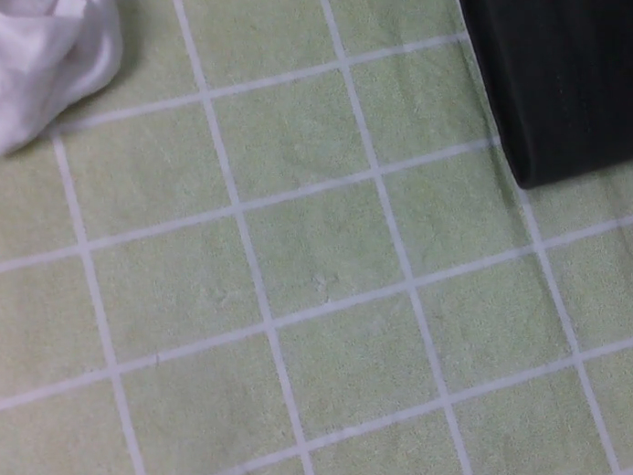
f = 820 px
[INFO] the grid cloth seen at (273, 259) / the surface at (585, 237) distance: 109 millimetres
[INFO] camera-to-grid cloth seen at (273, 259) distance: 274 millimetres
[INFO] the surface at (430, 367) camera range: 271 millimetres
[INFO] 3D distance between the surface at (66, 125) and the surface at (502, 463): 180 millimetres
